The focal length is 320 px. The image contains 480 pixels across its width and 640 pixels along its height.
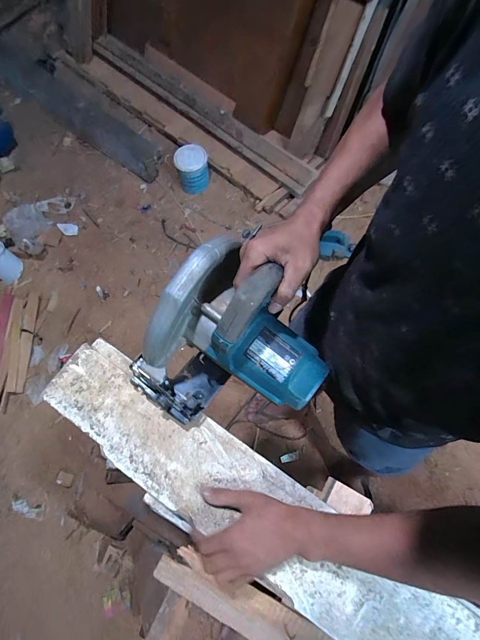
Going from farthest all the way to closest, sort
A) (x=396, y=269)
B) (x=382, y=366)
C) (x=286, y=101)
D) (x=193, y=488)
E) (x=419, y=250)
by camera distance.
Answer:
1. (x=286, y=101)
2. (x=193, y=488)
3. (x=382, y=366)
4. (x=396, y=269)
5. (x=419, y=250)

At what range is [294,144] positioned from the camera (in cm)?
204.3

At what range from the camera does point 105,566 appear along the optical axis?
1172 mm

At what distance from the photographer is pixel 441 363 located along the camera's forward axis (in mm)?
303

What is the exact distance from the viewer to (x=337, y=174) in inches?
16.04

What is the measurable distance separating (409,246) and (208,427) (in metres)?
0.345

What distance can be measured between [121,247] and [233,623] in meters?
1.717

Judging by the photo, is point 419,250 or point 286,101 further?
point 286,101

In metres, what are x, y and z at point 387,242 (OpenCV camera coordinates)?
(0.133, -0.070, 0.312)

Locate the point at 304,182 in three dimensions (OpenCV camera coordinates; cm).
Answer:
(37.0, -79.7, 200.5)

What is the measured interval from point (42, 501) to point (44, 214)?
58.56 inches

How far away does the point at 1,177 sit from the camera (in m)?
1.942

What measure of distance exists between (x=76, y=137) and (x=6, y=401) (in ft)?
5.530

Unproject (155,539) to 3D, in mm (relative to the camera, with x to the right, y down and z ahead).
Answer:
(-310, 805, 1110)

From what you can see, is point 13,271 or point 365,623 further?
point 13,271

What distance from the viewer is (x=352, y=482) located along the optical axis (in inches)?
48.35

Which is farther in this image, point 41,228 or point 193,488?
point 41,228

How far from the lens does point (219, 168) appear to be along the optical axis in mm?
1970

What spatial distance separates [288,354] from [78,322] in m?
1.480

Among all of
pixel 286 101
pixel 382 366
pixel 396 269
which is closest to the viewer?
pixel 396 269

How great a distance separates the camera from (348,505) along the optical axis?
55.4cm

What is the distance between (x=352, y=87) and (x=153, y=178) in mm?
1197

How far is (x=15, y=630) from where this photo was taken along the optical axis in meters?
1.117
